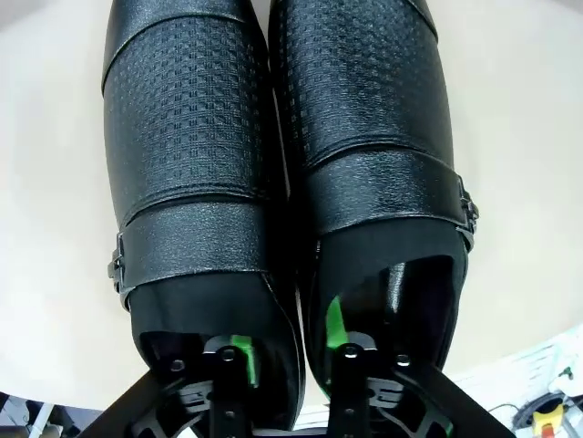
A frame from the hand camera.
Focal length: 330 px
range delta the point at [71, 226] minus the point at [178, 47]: 0.076 meters
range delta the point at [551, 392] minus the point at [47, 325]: 0.285 meters
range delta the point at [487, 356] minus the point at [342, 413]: 0.181 meters
